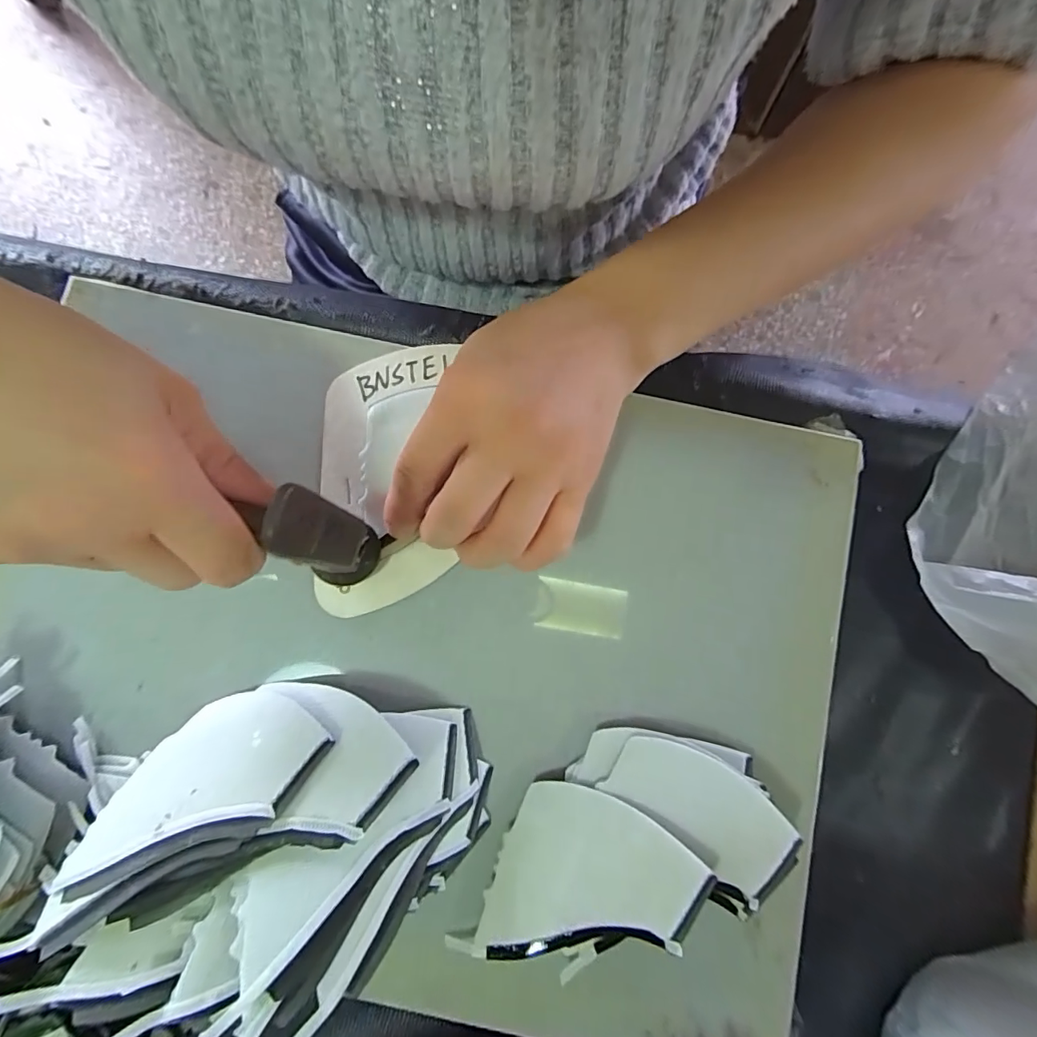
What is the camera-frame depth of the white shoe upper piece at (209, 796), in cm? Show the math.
Opposite edges: (65, 901), (306, 710)
Physical size across the line of sight ~ 12.3 cm
Apparent size = sqrt((306 - 65)**2 + (901 - 710)**2) = 308 px
Focal length ~ 480 px
Depth = focal length * physical size / apparent size = 480 * 12.3 / 308 = 19.2 cm
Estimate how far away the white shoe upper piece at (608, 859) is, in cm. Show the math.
Opposite edges: (492, 878), (714, 878)
Physical size across the line of sight ~ 9.1 cm
Apparent size = 714 - 492 = 222 px
Depth = focal length * physical size / apparent size = 480 * 9.1 / 222 = 19.7 cm
